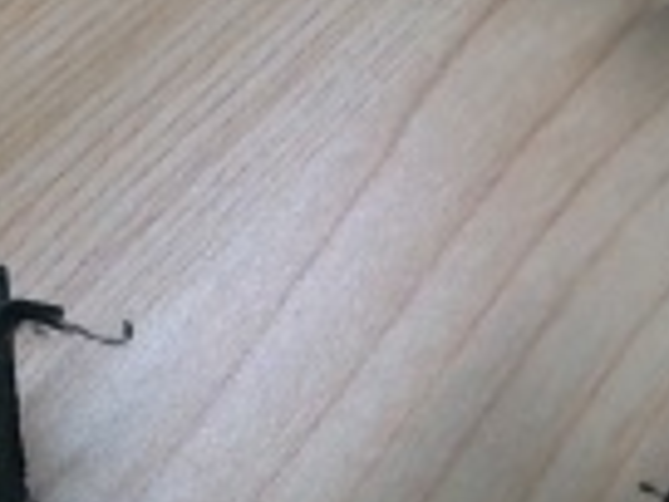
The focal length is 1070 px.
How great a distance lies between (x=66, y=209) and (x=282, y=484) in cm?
4.0

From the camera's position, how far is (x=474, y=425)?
0.11 meters

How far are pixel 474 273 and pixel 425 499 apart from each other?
28 millimetres

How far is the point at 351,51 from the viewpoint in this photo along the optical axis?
0.455 feet

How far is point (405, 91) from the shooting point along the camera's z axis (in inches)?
5.39

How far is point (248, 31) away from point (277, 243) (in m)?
0.03

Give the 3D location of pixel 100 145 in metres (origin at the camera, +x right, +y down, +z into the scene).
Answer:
(-0.028, -0.012, 0.126)

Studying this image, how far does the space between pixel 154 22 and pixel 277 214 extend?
0.03m

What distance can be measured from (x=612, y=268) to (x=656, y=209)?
1.1 cm

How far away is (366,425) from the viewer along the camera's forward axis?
0.11 metres

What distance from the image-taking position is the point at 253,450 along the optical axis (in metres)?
0.11

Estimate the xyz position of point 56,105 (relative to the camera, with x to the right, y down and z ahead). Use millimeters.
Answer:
(-34, -17, 128)

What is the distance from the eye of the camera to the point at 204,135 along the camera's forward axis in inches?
5.06

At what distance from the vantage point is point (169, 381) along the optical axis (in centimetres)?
11.1

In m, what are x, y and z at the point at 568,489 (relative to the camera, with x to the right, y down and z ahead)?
(0.024, 0.025, 0.112)

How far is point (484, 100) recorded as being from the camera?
0.14 meters

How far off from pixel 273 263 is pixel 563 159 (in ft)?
0.13

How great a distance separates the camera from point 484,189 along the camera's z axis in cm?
13.0
